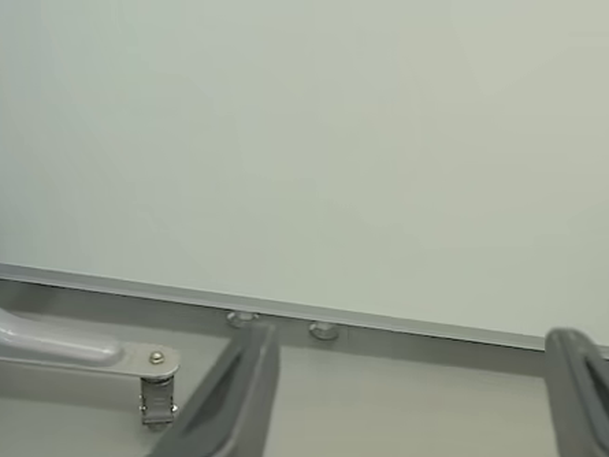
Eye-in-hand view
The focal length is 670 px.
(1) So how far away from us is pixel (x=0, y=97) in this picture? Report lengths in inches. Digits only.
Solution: 27.5
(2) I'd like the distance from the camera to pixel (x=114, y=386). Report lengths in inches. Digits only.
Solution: 30.0
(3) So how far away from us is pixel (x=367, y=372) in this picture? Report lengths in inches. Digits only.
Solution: 32.7
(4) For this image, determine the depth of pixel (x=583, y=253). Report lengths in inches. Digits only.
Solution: 29.3
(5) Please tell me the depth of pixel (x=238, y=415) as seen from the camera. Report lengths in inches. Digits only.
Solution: 3.3
